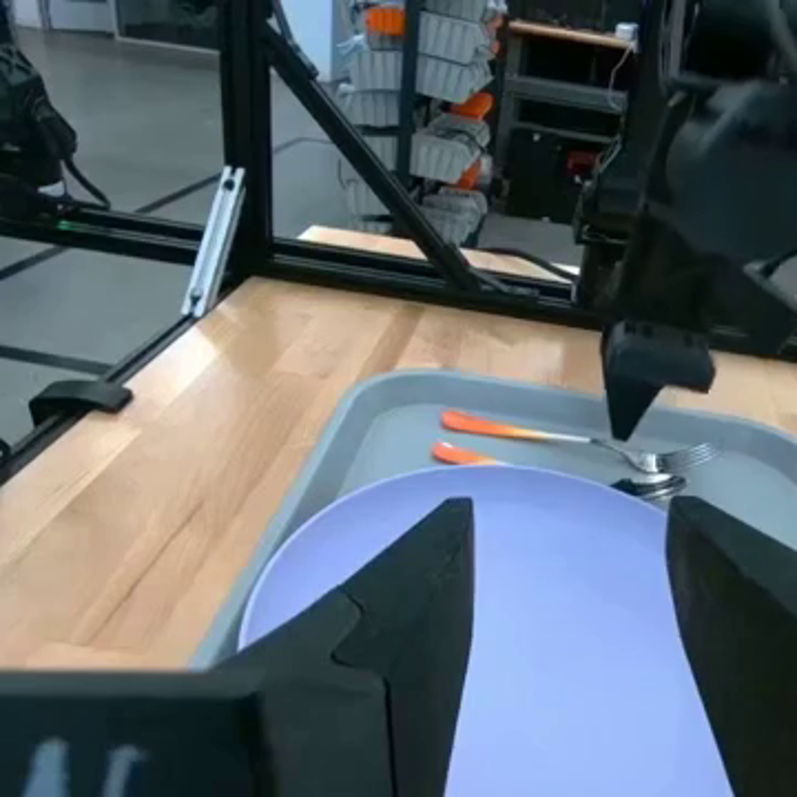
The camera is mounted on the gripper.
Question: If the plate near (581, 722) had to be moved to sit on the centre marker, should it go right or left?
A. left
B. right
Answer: A.

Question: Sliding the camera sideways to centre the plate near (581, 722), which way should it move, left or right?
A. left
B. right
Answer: B.

